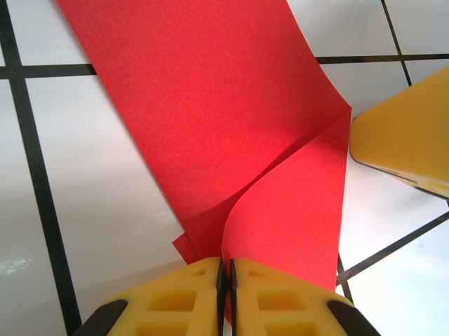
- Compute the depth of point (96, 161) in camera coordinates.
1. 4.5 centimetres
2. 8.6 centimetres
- 2. 8.6 centimetres
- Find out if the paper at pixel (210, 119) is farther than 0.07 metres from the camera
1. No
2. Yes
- 2. Yes
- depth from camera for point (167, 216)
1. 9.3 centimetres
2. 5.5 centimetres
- 1. 9.3 centimetres
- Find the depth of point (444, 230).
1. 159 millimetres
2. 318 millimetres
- 1. 159 millimetres
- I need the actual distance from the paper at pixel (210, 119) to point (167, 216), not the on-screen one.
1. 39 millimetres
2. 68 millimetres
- 1. 39 millimetres
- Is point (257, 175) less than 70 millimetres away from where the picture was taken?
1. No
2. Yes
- 1. No
